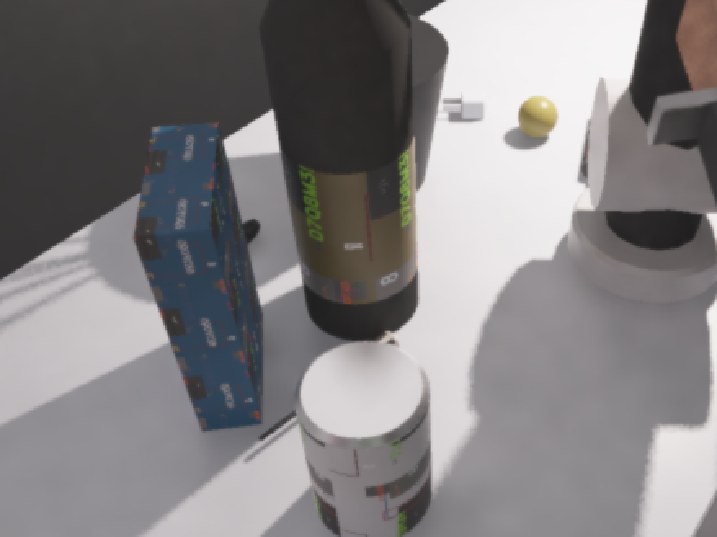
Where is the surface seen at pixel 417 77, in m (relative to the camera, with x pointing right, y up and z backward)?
(0.046, 0.149, -0.653)

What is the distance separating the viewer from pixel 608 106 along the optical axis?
0.566 meters

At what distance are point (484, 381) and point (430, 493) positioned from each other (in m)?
0.108

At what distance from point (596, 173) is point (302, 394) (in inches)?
11.48

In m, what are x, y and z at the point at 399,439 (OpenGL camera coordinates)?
(0.021, -0.090, -0.436)

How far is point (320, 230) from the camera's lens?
560 mm

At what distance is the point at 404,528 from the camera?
49.9 cm

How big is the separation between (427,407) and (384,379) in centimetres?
2.9

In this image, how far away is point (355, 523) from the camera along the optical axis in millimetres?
486

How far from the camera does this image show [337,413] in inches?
17.52

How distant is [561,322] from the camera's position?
625mm

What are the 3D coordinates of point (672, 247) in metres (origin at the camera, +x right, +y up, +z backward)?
(0.244, 0.017, -0.624)

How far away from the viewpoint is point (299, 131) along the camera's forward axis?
51.0cm

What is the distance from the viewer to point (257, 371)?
58.3 cm

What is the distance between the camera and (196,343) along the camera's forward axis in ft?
1.702
